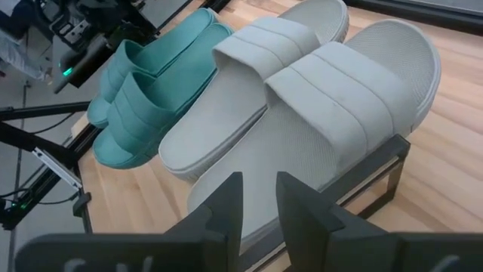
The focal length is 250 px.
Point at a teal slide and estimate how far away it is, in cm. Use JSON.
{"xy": [148, 60], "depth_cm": 39.7}
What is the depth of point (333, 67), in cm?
19.1
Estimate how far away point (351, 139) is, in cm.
16.3
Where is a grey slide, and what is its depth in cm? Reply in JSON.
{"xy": [351, 95], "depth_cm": 17.1}
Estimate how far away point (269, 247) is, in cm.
17.4
